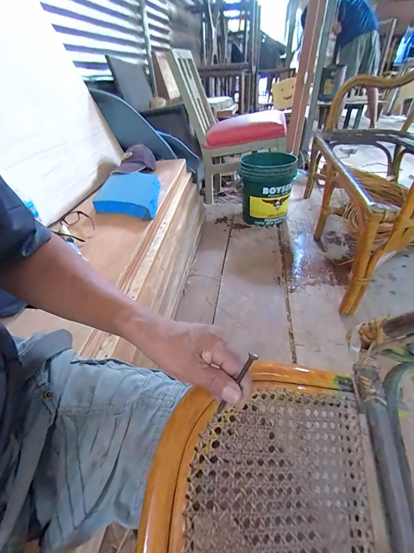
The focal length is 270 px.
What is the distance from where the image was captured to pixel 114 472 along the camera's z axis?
0.29 metres

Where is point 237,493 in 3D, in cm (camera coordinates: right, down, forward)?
(3.2, 22.3, 27.6)

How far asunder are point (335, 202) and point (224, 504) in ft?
4.29

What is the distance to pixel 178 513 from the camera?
0.827 feet

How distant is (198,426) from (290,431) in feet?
0.40

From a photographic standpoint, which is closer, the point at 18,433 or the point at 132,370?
the point at 18,433

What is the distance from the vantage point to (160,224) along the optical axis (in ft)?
3.35

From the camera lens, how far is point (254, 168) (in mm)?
1339

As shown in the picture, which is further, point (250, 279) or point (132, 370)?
point (250, 279)

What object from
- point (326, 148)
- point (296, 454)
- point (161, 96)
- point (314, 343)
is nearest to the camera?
point (296, 454)

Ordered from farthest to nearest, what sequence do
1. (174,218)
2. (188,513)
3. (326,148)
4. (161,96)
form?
(161,96) → (326,148) → (174,218) → (188,513)

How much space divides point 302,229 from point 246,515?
1433mm

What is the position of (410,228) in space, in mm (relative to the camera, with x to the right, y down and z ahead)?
(525, -123, 693)

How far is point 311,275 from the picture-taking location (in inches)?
44.71

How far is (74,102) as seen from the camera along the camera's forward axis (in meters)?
1.24

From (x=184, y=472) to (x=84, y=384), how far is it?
158mm

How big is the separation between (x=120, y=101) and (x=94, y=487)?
5.099ft

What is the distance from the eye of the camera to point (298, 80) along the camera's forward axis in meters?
2.27

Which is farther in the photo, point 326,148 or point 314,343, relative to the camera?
point 326,148

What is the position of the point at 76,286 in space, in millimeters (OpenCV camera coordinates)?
(-147, 11, 302)

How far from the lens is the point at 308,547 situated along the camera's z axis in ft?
0.91

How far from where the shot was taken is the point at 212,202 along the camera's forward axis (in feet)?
6.02

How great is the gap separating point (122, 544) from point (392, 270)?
1.24m
